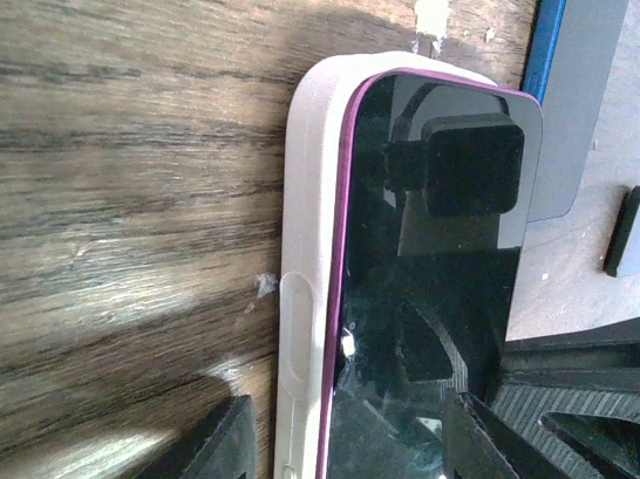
Query: Estimate the camera's range to the surface at (295, 178). Give it in cm.
Result: 8.3 cm
Query: Depth-wise, the surface at (281, 449) or the surface at (586, 191): which comes first?
Result: the surface at (281, 449)
Query: How much distance separates the camera from the surface at (440, 243) in cm?
Result: 10.2 cm
Query: How far is the surface at (73, 210) from me, looking through this camera in cm?
Result: 6.5 cm
Query: For the log: distance between the surface at (281, 449) and the surface at (440, 243) in cm?
Result: 5.7 cm
Query: What's the camera's distance to the surface at (325, 378) in cm?
Result: 9.0 cm
Query: From the camera, how far is the surface at (171, 108) in cm?
Result: 7.1 cm
